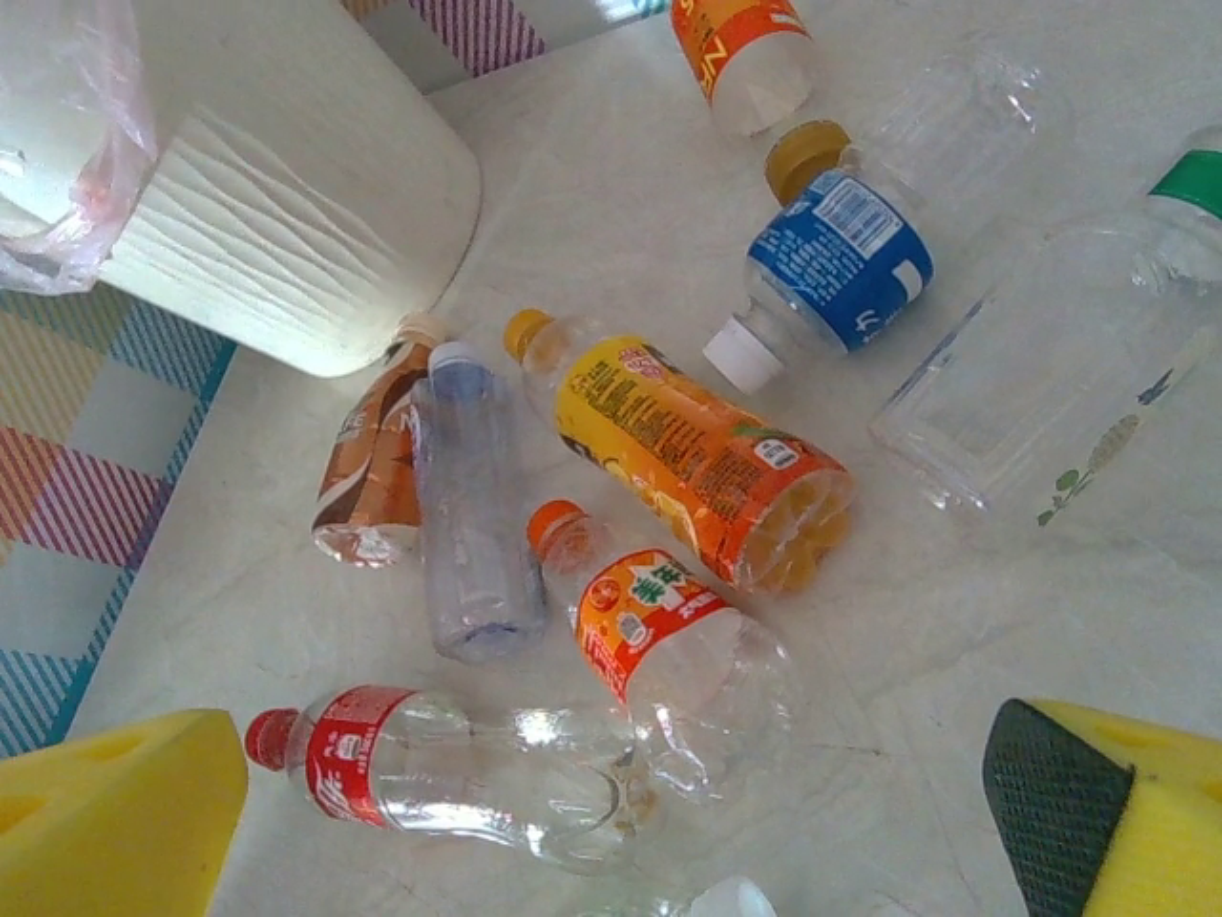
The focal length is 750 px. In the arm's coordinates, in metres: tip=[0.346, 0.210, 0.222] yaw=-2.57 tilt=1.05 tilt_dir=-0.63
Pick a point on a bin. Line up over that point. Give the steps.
Bin: pixel (289, 213)
Spot straight below the gripper: (947, 812)
Error right in the picture ≈ -0.266 m
Error up in the picture ≈ 0.315 m
Picture right, in the arm's axes = (cos(yaw), sin(yaw)) = (cos(-2.57), sin(-2.57)) = (-0.841, -0.541)
Picture up, in the arm's axes = (-sin(yaw), cos(yaw)) = (0.541, -0.841)
Move = error right * picture right + error up * picture up = -0.266 * (-0.841, -0.541) + 0.315 * (0.541, -0.841) = (0.394, -0.121) m
Target = tip + move = (0.346, 0.210) + (0.394, -0.121) = (0.740, 0.089) m
Length of the move = sqrt(0.394^2 + (-0.121)^2) = 0.412 m
Lined up before moving (within 0.02 m)? 0.412 >= 0.02, so no
